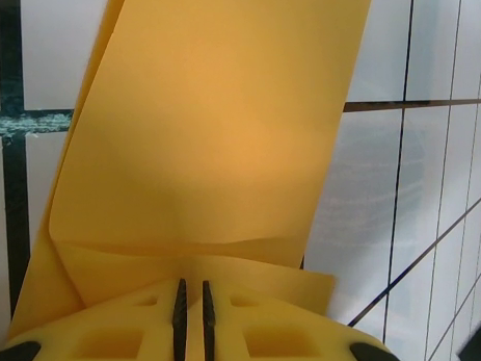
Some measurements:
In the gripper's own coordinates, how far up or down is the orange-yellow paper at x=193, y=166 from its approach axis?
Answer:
0.9 in up.
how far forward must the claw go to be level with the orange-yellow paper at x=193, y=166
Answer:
0.7 in forward.
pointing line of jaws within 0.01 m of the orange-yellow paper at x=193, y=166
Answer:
no
